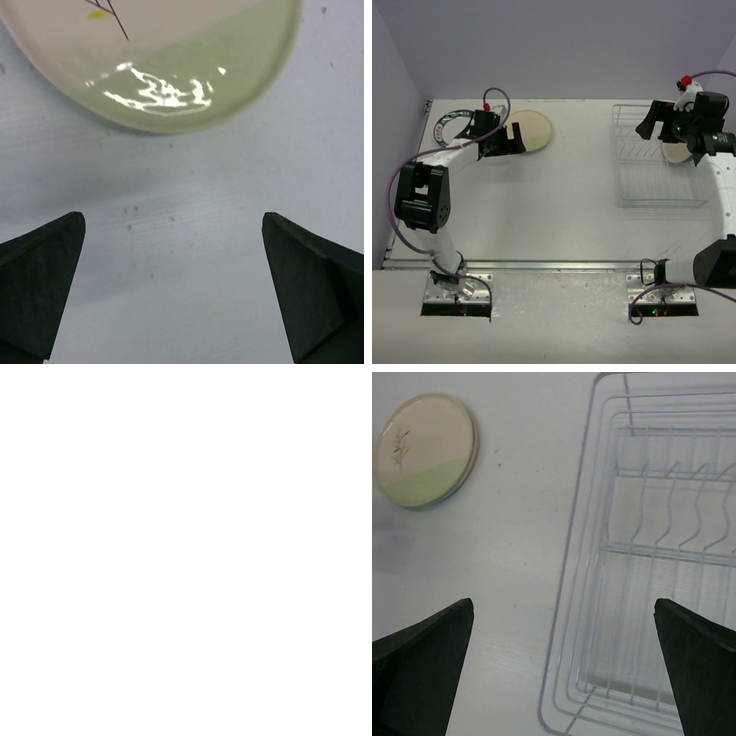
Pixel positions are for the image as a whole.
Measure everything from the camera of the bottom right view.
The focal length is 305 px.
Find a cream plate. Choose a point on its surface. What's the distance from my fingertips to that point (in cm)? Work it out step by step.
Where the fingertips would meet: at (562, 607), depth ≈ 14.9 cm
Cream plate: at (427, 448), depth ≈ 53.6 cm
Ahead = object depth − fingertip depth = 53.6 − 14.9 = 38.7 cm
Right of the fingertips ≈ -24.5 cm
Down from the fingertips ≈ -22.2 cm
Total distance = √(ahead² + right² + down²) = √(38.7² + (-24.5)² + (-22.2)²) = 50.9 cm
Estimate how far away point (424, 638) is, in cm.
9.9
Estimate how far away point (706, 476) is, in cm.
39.9
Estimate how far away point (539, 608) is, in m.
0.444
